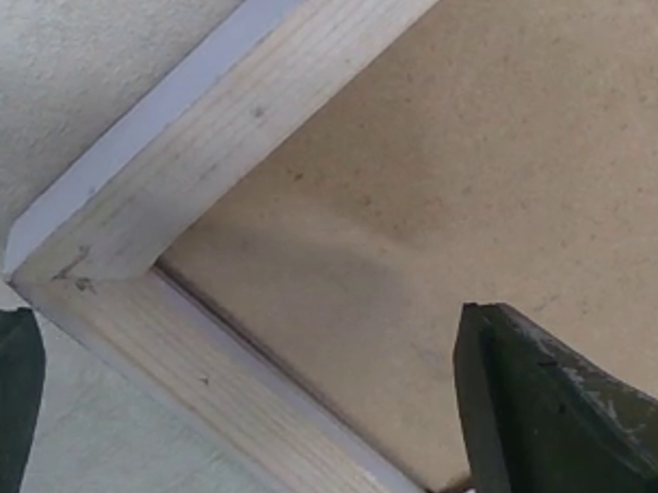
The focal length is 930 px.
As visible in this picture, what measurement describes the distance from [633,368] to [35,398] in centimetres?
11.7

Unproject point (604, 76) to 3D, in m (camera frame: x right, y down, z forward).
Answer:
(0.049, -0.030, 0.164)

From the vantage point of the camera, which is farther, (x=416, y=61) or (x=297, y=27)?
(x=416, y=61)

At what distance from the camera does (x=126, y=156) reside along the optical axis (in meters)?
0.14

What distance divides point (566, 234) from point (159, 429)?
0.288 ft

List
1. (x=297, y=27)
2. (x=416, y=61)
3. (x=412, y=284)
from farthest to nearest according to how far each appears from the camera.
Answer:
(x=412, y=284), (x=416, y=61), (x=297, y=27)

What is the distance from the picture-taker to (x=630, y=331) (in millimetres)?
190

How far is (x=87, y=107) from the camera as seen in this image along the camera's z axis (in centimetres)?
15.4

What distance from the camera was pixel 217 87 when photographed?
136 mm

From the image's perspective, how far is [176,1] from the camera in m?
0.15

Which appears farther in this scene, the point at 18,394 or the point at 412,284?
the point at 412,284

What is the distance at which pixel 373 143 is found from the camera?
0.530 feet

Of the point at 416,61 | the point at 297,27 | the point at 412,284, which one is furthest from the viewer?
the point at 412,284

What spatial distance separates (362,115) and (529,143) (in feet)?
0.10

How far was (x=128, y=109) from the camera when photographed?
155 mm

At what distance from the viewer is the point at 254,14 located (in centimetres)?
14.0

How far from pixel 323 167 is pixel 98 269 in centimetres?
4.2

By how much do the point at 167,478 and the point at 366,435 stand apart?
0.139 feet

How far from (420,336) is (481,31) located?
0.195 ft

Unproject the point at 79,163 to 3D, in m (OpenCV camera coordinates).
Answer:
(-0.042, -0.014, 0.153)

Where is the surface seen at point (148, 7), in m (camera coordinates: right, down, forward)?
(-0.030, -0.039, 0.148)

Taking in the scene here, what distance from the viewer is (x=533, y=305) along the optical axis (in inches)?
7.18

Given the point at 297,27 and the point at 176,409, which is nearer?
the point at 297,27
